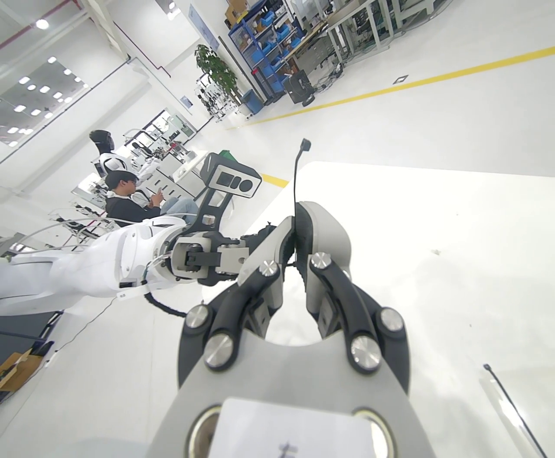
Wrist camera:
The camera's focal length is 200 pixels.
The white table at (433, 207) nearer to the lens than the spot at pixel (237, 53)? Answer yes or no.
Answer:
yes
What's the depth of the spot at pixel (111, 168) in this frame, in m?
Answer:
approx. 2.005 m
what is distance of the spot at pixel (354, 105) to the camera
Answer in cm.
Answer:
approx. 234.2 cm
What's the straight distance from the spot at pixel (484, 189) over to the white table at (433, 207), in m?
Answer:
approx. 0.078 m
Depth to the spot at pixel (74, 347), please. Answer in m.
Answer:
approx. 2.528 m
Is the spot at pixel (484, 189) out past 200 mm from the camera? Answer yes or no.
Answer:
yes
